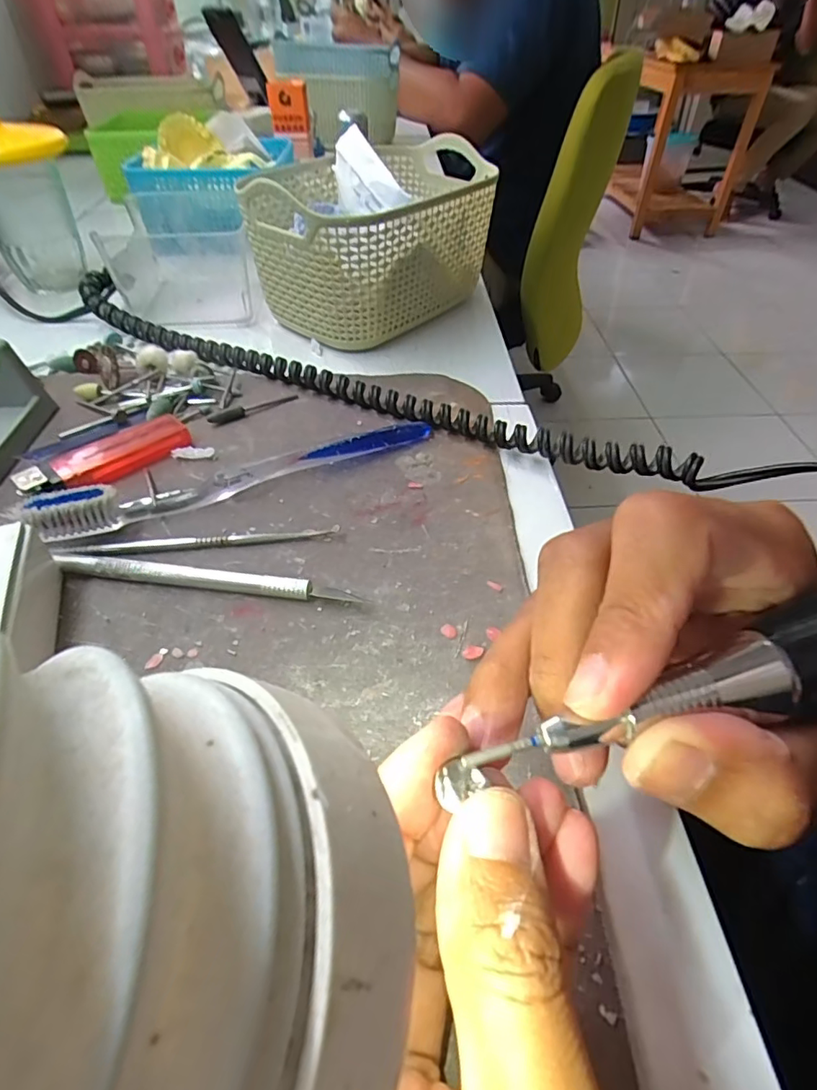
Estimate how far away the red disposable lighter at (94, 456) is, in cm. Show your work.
Opposite edges: (20, 493), (187, 427)
Physical size parallel to the image plane ≈ 8.8 cm
Apparent size = √((187 − 20)² + (493 − 427)²) = 180 px
Focal length ≈ 550 px
Depth = focal length × physical size ÷ apparent size = 550 × 8.8 ÷ 180 = 26.9 cm
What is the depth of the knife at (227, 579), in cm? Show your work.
Opposite edges: (55, 562), (352, 595)
Physical size parallel to the image plane ≈ 11.9 cm
Apparent size = √((352 − 55)² + (595 − 562)²) = 299 px
Depth = focal length × physical size ÷ apparent size = 550 × 11.9 ÷ 299 = 21.9 cm
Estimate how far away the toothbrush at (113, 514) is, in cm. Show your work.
Opposite edges: (21, 517), (431, 434)
Physical size parallel to the image plane ≈ 19.6 cm
Apparent size = √((431 − 21)² + (517 − 434)²) = 418 px
Depth = focal length × physical size ÷ apparent size = 550 × 19.6 ÷ 418 = 25.8 cm
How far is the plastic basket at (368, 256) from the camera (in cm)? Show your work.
Opposite edges: (237, 196), (495, 196)
Physical size parallel to the image plane ≈ 18.3 cm
Apparent size = 495 − 237 = 258 px
Depth = focal length × physical size ÷ apparent size = 550 × 18.3 ÷ 258 = 39.0 cm
